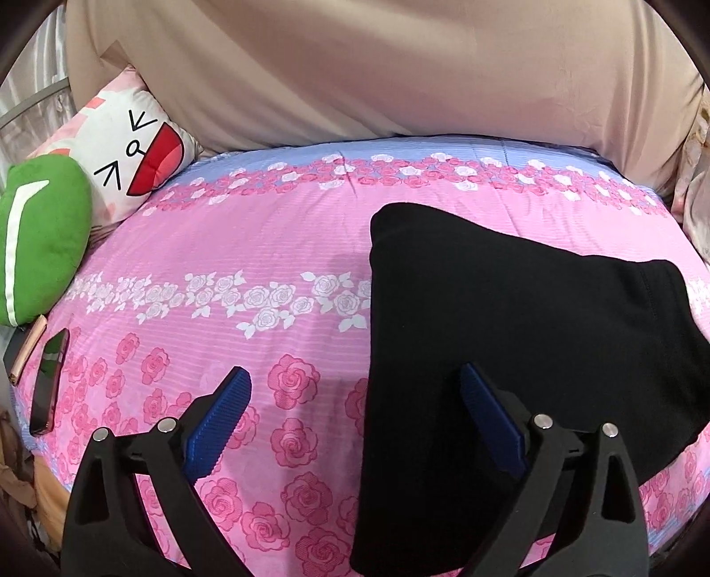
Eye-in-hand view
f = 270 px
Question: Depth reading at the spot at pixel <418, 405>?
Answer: approx. 11.4 cm

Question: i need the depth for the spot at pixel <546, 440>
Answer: approx. 5.5 cm

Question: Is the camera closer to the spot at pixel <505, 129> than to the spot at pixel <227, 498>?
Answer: no

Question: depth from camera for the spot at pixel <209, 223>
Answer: approx. 35.6 cm

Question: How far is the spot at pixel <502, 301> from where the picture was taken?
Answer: approx. 14.2 cm

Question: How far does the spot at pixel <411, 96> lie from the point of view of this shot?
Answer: approx. 37.7 cm

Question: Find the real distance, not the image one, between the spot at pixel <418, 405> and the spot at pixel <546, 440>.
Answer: approx. 6.6 cm

